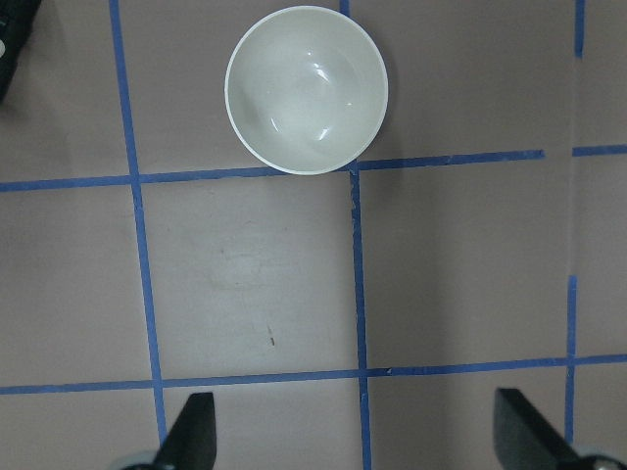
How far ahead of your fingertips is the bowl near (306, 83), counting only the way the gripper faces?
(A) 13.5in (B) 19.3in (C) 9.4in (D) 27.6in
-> (A) 13.5in
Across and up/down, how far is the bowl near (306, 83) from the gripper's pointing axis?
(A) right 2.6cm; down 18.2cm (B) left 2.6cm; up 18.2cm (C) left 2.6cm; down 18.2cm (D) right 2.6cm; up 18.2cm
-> (B) left 2.6cm; up 18.2cm
